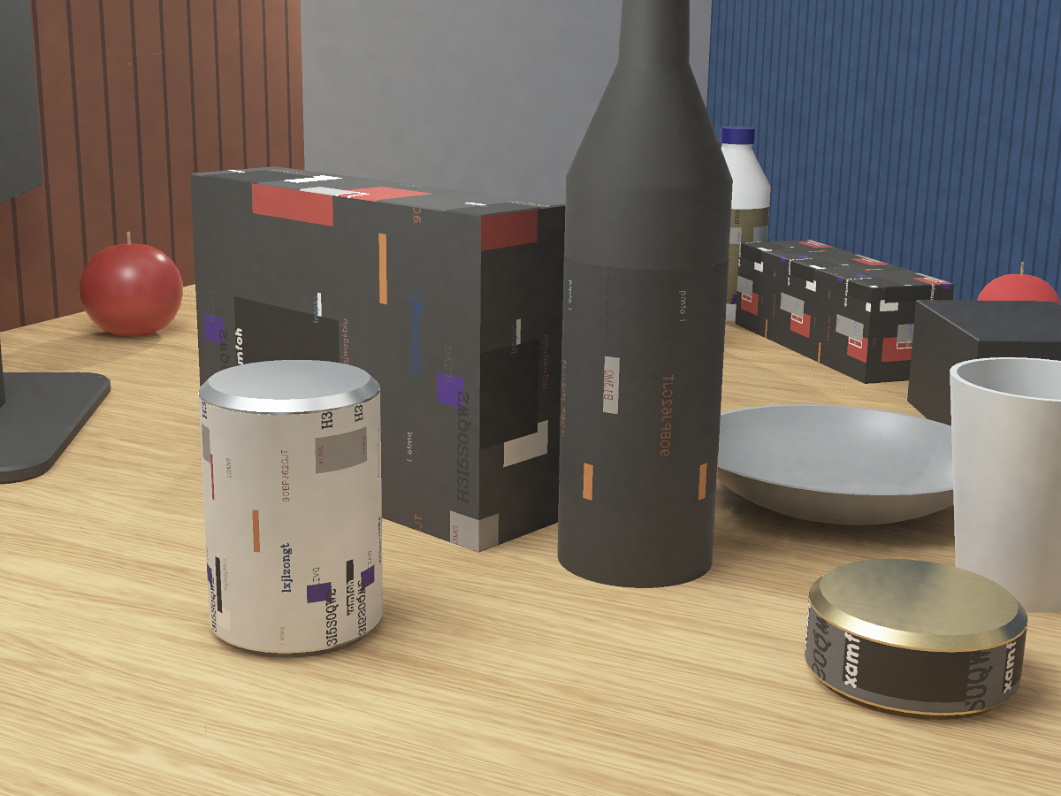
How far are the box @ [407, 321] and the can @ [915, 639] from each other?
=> 29.6 cm.
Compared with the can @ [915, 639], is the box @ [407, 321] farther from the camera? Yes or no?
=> Yes.
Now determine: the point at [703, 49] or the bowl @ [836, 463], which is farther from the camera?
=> The point at [703, 49].
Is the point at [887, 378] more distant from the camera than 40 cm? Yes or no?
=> Yes.
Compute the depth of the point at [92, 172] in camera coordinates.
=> 122.0 cm.
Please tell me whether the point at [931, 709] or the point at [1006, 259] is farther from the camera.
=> The point at [1006, 259].
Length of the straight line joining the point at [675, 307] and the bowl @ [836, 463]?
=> 24.6 cm.
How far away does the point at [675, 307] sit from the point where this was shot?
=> 62.2 cm.
